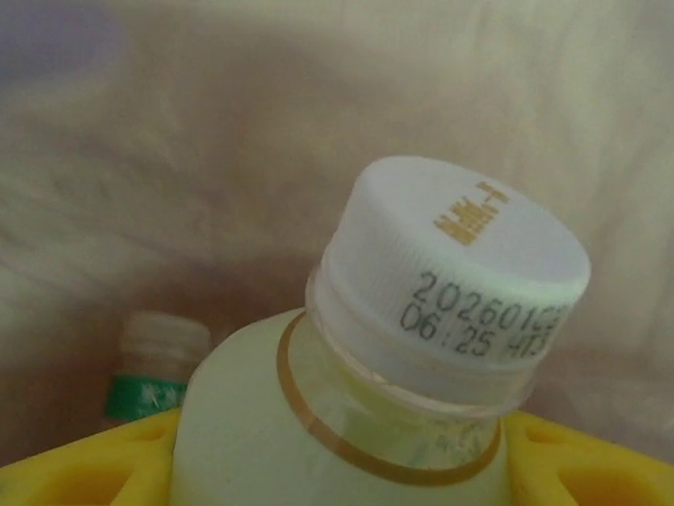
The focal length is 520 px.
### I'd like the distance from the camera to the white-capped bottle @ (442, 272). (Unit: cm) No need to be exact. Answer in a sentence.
Relative to the camera, the white-capped bottle @ (442, 272) sits at a depth of 6 cm.

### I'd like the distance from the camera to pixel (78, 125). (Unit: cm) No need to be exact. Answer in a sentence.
Relative to the camera, pixel (78, 125) sits at a depth of 12 cm.

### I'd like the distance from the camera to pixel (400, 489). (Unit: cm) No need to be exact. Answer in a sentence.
Relative to the camera, pixel (400, 489) sits at a depth of 7 cm.

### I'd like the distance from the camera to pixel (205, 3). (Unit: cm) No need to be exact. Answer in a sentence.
Relative to the camera, pixel (205, 3) sits at a depth of 10 cm.

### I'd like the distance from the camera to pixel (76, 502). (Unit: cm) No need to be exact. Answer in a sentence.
Relative to the camera, pixel (76, 502) sits at a depth of 7 cm.

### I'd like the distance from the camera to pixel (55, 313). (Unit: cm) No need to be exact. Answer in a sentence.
Relative to the camera, pixel (55, 313) sits at a depth of 19 cm.

